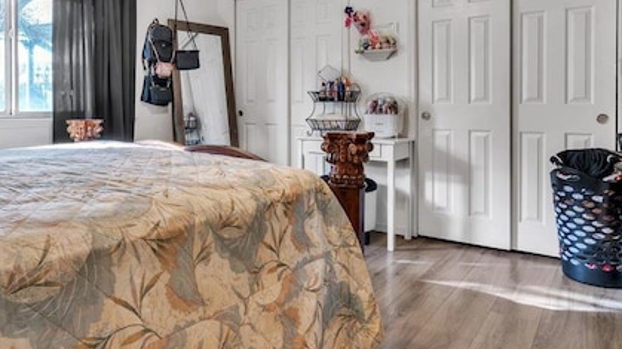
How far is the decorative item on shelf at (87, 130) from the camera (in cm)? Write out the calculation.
Endpoints: (66, 130), (103, 128)
Real size ≈ 24.1 cm
Apparent size = sqrt((103 - 66)^2 + (130 - 128)^2) = 37 px
Focal length ≈ 480 px
Distance = focal length * real size / apparent size = 480 * 24.1 / 37 = 312.6 cm
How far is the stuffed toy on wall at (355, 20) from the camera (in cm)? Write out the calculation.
Endpoints: (346, 6), (369, 33)
Real size ≈ 27.2 cm
Apparent size = sqrt((369 - 346)^2 + (33 - 6)^2) = 35 px
Distance = focal length * real size / apparent size = 480 * 27.2 / 35 = 373.0 cm
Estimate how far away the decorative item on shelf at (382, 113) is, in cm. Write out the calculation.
Endpoints: (382, 93), (382, 138)
Real size ≈ 32.1 cm
Apparent size = 138 - 93 = 45 px
Distance = focal length * real size / apparent size = 480 * 32.1 / 45 = 342.4 cm
